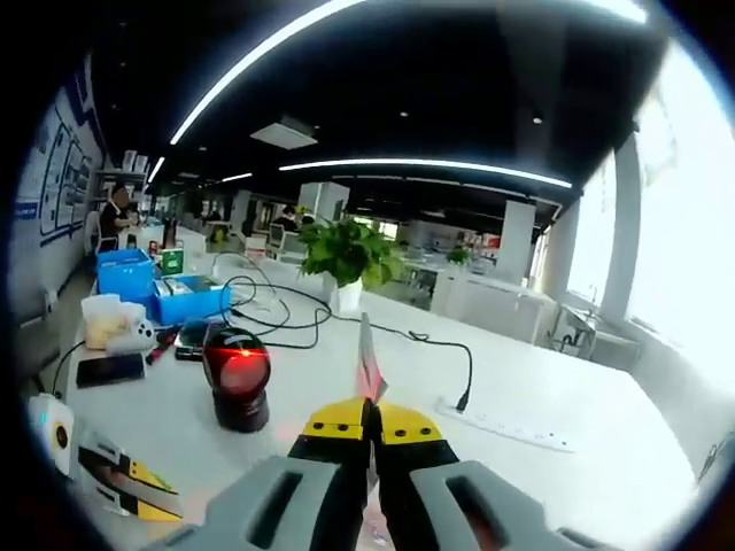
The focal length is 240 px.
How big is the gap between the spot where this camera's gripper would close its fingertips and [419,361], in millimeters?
470

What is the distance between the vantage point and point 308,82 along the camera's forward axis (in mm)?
2010

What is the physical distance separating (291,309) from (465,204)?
4.724 meters

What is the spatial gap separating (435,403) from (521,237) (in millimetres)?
5017

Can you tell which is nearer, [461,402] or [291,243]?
[461,402]

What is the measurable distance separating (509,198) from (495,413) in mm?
5150

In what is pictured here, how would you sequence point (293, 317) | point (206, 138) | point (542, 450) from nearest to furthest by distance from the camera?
point (542, 450), point (293, 317), point (206, 138)

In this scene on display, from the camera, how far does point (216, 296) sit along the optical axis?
51.8 centimetres

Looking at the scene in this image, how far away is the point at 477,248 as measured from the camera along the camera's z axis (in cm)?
466.7

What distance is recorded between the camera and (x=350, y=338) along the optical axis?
2.062 ft

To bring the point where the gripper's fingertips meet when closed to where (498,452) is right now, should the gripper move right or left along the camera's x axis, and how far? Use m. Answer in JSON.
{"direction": "right", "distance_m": 0.172}

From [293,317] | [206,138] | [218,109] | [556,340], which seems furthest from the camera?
[206,138]

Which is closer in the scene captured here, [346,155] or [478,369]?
[478,369]

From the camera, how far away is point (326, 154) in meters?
4.154

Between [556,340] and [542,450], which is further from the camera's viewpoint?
[556,340]

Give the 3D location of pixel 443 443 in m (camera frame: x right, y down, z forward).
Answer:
(0.021, 0.054, 0.067)

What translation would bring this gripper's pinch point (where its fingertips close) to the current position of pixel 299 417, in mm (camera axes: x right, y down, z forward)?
(-133, 145, 180)

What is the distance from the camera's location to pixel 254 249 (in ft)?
3.765

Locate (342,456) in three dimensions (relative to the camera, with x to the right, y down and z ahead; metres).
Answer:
(-0.012, 0.053, 0.060)

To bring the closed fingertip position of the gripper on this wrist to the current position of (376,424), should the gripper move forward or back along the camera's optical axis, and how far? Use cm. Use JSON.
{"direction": "back", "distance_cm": 3.5}

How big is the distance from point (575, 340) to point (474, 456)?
2.213 metres

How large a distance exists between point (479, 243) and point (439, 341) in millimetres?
4446

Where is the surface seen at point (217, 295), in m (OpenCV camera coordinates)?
(-0.419, 0.033, 0.522)

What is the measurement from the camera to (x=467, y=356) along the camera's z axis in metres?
0.634

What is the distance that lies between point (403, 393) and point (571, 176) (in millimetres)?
4104

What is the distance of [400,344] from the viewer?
2.109ft

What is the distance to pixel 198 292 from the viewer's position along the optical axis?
473 millimetres
